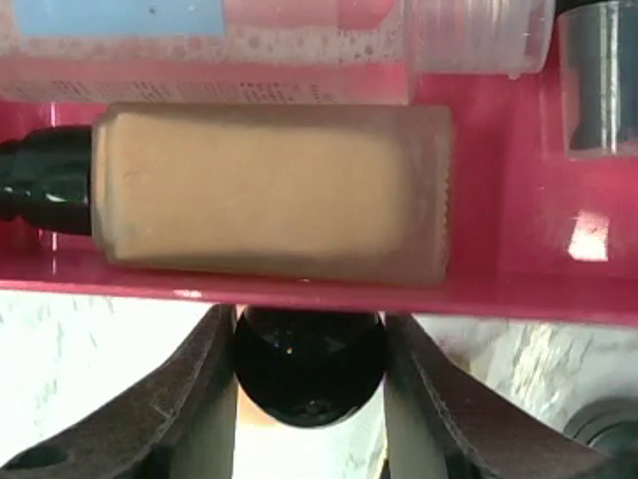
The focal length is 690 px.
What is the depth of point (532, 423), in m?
0.085
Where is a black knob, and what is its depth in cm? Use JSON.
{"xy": [308, 366], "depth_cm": 13.5}
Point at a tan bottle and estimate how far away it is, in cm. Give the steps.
Pixel: (296, 191)
Edges: (215, 271), (216, 107)
Size in the image = √((216 − 215)² + (271 − 107)²) = 164 px
Real size ≈ 3.0 cm
Distance from the camera = focal length × real size ÷ size in the image = 690 × 3.0 ÷ 164 = 12.6 cm
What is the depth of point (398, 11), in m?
0.118
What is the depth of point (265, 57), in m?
0.119
